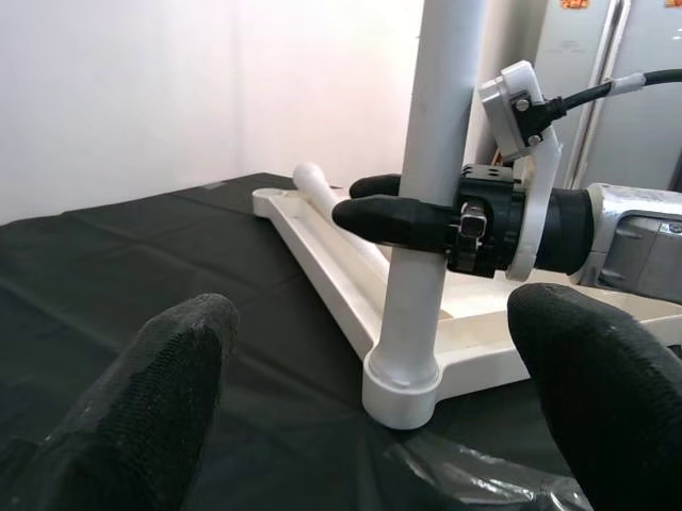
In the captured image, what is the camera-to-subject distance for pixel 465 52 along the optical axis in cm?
21.6

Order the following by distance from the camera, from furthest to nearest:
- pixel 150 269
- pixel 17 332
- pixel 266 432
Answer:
pixel 150 269 → pixel 17 332 → pixel 266 432

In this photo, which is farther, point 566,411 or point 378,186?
point 378,186

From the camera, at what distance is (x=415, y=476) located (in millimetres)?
260

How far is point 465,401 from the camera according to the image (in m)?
0.330

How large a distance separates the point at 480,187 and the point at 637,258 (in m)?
0.086

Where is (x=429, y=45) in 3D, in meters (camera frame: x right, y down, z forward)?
(0.043, -0.107, 0.220)

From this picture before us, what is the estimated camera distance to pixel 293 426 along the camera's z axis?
28.5cm

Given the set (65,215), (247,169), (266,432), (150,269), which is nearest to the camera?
(266,432)

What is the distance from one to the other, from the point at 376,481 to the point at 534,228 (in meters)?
0.170

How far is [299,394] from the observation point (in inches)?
12.39

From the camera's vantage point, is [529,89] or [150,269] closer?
[529,89]

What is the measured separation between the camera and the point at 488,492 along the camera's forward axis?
10.01 inches

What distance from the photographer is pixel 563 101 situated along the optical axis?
0.207 m

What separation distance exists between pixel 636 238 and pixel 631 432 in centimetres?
18.9

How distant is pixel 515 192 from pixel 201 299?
0.193 meters

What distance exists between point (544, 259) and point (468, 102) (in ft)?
0.310

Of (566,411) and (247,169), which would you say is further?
(247,169)

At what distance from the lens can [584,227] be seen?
22.9 centimetres

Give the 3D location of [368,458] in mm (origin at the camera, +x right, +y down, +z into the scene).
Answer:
(14, 126, 268)

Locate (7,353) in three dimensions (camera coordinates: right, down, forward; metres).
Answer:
(-0.262, 0.077, 0.335)

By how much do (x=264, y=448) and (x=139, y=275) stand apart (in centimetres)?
29.4

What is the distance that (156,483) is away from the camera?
0.200ft
